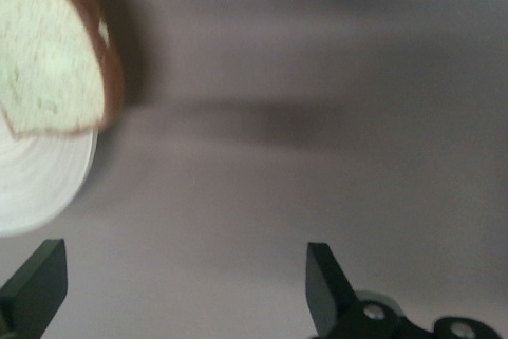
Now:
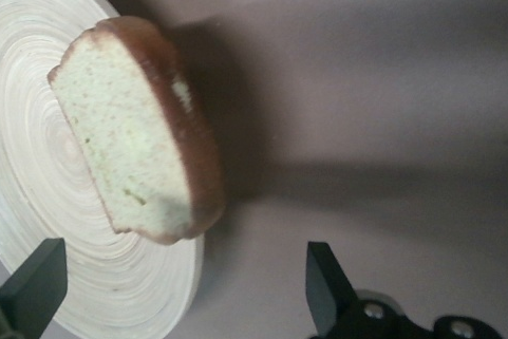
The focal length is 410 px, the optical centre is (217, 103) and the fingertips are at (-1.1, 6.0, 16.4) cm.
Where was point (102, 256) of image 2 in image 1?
out of view
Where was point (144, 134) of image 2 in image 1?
[68, 59]
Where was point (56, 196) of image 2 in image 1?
out of view
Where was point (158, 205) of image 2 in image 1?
[73, 108]
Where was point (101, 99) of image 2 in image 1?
[28, 32]
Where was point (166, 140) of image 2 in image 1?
[91, 63]
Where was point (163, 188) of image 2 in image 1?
[80, 96]
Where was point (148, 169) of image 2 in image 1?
[67, 83]
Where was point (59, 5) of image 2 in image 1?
out of view
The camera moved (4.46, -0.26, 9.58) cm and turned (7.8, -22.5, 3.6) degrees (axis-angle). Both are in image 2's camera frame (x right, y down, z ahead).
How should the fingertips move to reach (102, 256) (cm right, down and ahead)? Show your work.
Match in image 1: out of view, so can't triangulate
Depth by eye ≈ 31.9 cm
Right of the camera = (x - centre x) * depth / focal length = (102 - 217) * 31.9 / 410 = -8.9 cm
Down from the camera = (y - centre y) * depth / focal length = (256 - 103) * 31.9 / 410 = 11.9 cm
From the fingertips = (right, down, depth) - fingertips = (-8.9, 11.9, 31.9) - (-1.1, 6.0, 16.4) = (-7.8, 5.9, 15.5) cm
If I closed now, would that point be between the fingertips? no
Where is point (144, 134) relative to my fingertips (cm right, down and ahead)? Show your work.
Match in image 1: (68, 59)
Lens distortion: small
Without the rotation = (68, 59) rotated by (-7.8, 22.5, -3.6) degrees = (235, 121)
Shift in x = 235 - 144 = 91 px
Pixels from centre = 235 - 217 = 18 px
Depth = (focal length * move right - pixels from centre * move ahead) / shift = (410 * 4.46 - 18 * 9.58) / 91 = (1828.6 - 172.44) / 91 = 1656.16 / 91 = 18.2 cm
Right of the camera = (x - centre x) * depth / focal length = (144 - 217) * 18.2 / 410 = -3.2 cm
Down from the camera = (y - centre y) * depth / focal length = (134 - 103) * 18.2 / 410 = 1.4 cm
From the fingertips = (right, down, depth) - fingertips = (-3.2, 1.4, 18.2) - (-1.1, 6.0, 16.4) = (-2.1, -4.6, 1.8) cm
If I closed now, would that point be between the fingertips? no
